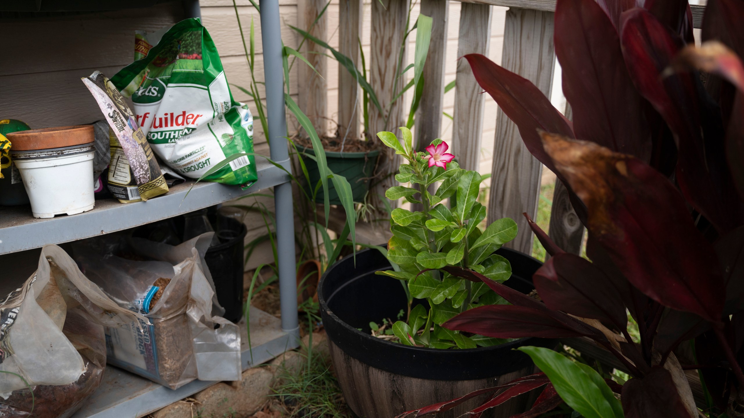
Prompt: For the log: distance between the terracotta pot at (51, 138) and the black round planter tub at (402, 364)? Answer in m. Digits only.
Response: 0.87

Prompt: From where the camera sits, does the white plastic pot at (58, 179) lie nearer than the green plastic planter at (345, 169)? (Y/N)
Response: Y

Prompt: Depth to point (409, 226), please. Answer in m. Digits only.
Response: 1.42

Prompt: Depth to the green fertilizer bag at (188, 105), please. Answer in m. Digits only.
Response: 1.58

